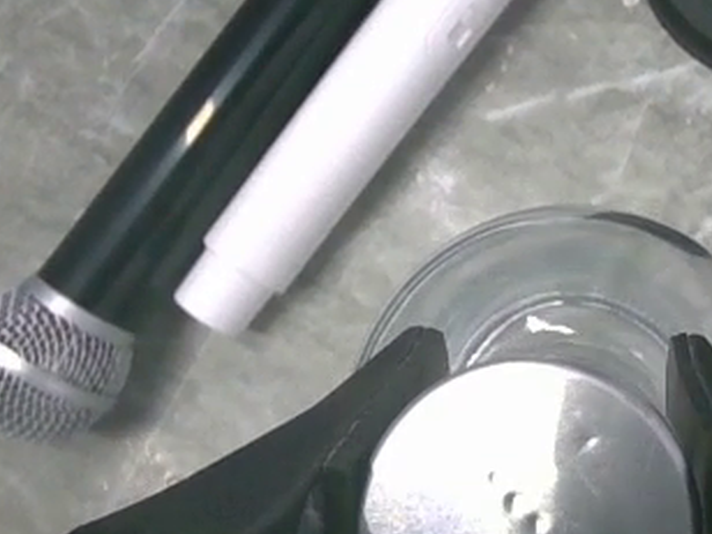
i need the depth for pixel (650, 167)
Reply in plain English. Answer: The depth is 33.2 cm.
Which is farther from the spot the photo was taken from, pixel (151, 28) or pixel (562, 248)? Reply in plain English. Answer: Pixel (151, 28) is the more distant one.
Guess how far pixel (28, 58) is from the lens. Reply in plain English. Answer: It's about 40.3 cm away.
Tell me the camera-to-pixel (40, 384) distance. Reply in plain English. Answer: 32.8 cm or so.
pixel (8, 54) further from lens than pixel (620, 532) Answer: Yes
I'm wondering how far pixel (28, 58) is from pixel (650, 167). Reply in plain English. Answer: Roughly 23.3 cm.
